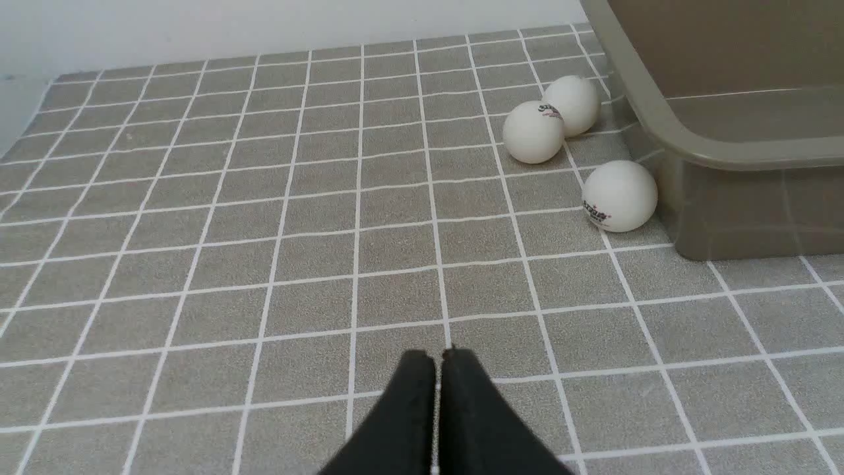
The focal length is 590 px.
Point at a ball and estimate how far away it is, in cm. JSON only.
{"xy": [620, 187], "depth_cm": 33.5}
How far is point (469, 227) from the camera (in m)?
0.359
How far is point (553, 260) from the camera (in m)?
0.335
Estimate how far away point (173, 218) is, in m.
0.380
